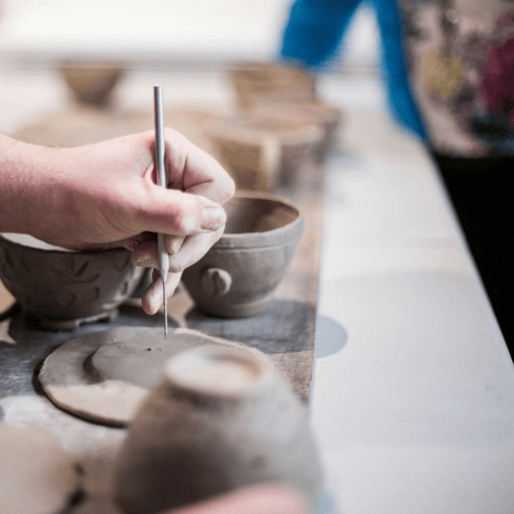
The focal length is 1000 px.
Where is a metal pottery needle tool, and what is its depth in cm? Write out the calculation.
Pixel: (164, 185)
Opposite edges: (159, 86), (166, 338)
Apparent span = √((166 - 159)² + (338 - 86)²) = 252 px
True span ≈ 14.9 cm
Depth = focal length × true span / apparent span = 1000 × 14.9 / 252 = 59.1 cm
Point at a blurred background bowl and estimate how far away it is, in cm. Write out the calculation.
Pixel: (264, 148)
Opposite edges: (217, 151), (320, 142)
Apparent span = √((320 - 217)² + (151 - 142)²) = 103 px
True span ≈ 9.9 cm
Depth = focal length × true span / apparent span = 1000 × 9.9 / 103 = 96.1 cm
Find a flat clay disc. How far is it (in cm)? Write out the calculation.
Pixel: (117, 370)
Opposite edges: (43, 389), (261, 352)
Apparent span = √((261 - 43)² + (389 - 352)²) = 221 px
True span ≈ 13.1 cm
Depth = focal length × true span / apparent span = 1000 × 13.1 / 221 = 59.3 cm
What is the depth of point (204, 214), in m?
0.572
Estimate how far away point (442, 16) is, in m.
1.148
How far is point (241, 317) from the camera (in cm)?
68.7
